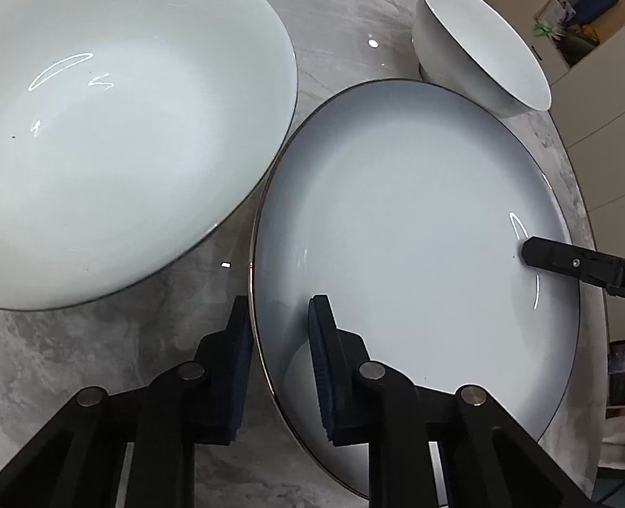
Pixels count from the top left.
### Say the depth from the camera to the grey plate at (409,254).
6.4 inches, roughly.

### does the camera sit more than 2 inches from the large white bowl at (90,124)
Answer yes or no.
Yes

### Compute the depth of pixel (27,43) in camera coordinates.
I'd say 3.6 inches.

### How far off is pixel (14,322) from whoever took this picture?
3.7 inches, roughly.

